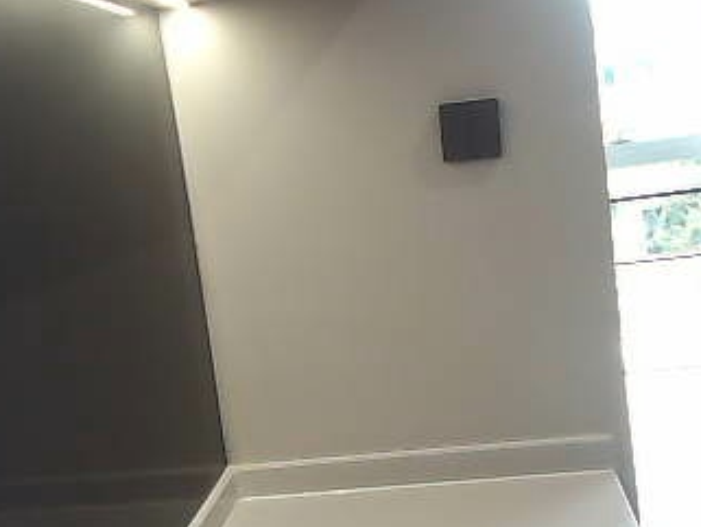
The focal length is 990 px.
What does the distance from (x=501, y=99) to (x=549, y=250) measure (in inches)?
9.05

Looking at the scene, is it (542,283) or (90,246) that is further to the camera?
(542,283)

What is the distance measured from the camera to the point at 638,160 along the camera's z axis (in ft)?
14.297

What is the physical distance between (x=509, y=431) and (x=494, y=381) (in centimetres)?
8.1

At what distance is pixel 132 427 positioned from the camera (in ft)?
3.970

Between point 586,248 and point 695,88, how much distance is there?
3111 millimetres

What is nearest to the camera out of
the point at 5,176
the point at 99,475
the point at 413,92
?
the point at 5,176

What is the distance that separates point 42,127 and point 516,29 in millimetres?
696

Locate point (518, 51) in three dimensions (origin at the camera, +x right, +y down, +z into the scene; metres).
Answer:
(0.238, -0.301, 1.426)

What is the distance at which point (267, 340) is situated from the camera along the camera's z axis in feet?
5.067

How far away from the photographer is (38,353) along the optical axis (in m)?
0.990

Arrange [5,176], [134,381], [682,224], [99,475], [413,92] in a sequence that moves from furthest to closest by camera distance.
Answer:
[682,224]
[413,92]
[134,381]
[99,475]
[5,176]

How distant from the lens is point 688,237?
4379 millimetres

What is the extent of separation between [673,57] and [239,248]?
3.246 m

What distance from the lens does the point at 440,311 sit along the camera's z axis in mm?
1498

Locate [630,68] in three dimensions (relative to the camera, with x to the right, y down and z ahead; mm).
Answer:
(1184, -825, 4294)

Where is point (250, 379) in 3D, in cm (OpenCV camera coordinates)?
(-15.9, 18.4, 155.9)

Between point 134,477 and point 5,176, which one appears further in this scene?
point 134,477

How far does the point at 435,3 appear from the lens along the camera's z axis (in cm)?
142.8

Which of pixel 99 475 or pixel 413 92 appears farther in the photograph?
pixel 413 92

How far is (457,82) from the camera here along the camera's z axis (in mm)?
1443

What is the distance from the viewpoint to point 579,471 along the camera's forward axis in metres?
1.496

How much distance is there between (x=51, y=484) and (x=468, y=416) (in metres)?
0.717
